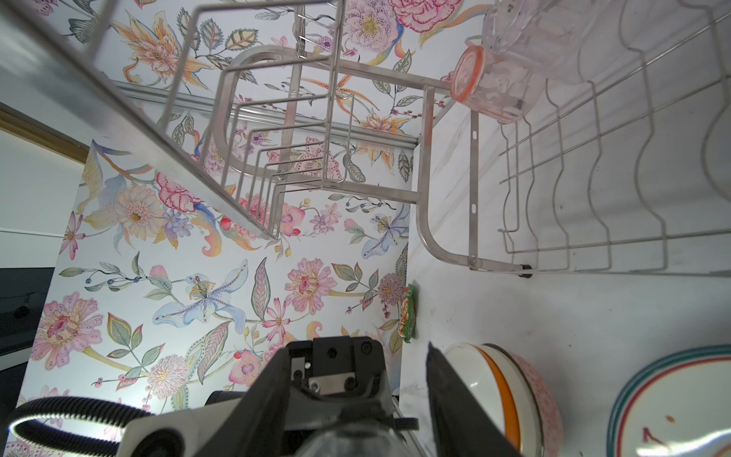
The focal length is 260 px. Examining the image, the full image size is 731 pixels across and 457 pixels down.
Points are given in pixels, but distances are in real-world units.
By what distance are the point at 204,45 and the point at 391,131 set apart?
1.766ft

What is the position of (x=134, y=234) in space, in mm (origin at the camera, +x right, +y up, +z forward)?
(-607, -48, 705)

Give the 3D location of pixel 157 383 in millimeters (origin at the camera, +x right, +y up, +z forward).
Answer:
(-515, -408, 667)

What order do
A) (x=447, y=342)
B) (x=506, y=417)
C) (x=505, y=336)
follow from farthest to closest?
1. (x=447, y=342)
2. (x=505, y=336)
3. (x=506, y=417)

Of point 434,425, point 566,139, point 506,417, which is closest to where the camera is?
point 434,425

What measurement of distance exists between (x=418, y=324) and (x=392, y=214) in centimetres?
33.2

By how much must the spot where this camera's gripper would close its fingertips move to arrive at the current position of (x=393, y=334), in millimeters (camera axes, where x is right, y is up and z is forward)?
(117, -289, 691)

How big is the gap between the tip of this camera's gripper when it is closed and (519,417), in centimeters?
22.9

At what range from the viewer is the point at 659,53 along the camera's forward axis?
0.221m

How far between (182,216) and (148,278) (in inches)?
6.92

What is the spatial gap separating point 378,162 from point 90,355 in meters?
0.926

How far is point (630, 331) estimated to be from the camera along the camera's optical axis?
0.722ft

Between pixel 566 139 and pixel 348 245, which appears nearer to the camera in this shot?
pixel 566 139

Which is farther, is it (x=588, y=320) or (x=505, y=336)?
(x=505, y=336)

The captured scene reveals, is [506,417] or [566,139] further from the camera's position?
[566,139]

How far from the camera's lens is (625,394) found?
19.1cm

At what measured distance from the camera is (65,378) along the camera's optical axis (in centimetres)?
63.4

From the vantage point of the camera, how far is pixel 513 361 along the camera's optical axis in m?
0.265

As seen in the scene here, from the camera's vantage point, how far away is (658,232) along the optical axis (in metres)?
0.209

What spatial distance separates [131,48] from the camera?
24.25 inches

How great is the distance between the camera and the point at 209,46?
590 millimetres

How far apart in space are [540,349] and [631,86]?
0.269 meters

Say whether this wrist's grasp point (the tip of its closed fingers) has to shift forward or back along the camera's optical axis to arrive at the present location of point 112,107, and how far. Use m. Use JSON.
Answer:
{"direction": "back", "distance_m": 0.042}

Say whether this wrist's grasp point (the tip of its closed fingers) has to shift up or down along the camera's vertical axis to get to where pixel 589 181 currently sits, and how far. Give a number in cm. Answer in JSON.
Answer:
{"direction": "up", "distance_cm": 8.4}

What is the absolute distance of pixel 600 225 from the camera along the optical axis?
25.4 centimetres

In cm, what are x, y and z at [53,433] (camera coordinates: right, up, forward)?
(-16.3, -11.1, 13.8)

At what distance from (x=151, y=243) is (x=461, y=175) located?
0.817 meters
